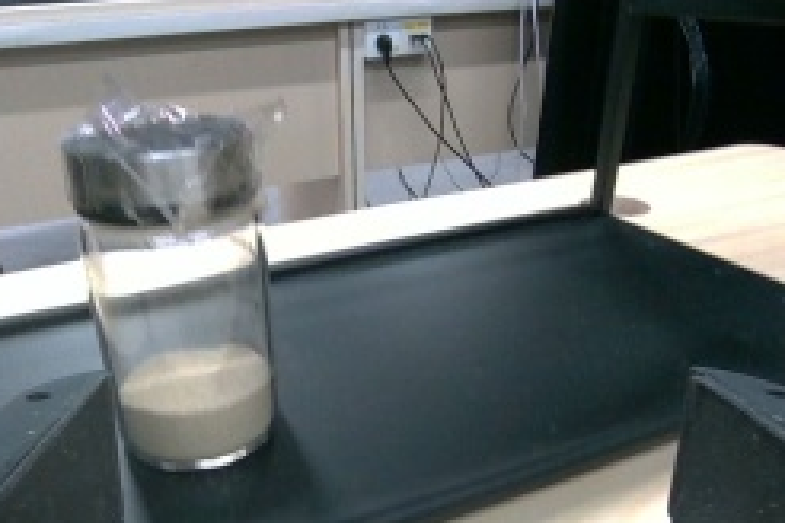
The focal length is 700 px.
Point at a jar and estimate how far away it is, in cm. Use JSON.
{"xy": [164, 180], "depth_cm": 18.7}
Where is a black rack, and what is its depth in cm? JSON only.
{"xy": [483, 377], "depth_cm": 28.1}
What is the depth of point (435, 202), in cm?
52.4
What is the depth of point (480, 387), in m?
0.28
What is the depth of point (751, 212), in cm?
48.1
